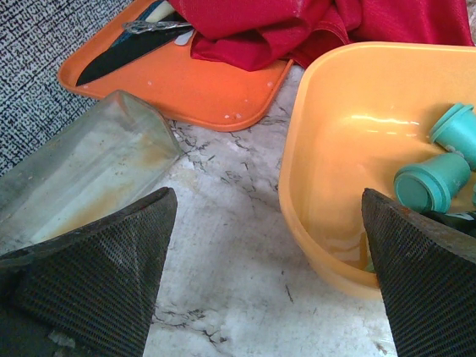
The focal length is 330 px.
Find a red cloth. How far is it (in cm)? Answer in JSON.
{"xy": [259, 8], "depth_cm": 25.3}
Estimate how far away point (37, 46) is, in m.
0.297
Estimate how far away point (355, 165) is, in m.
0.239
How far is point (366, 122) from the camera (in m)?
0.258
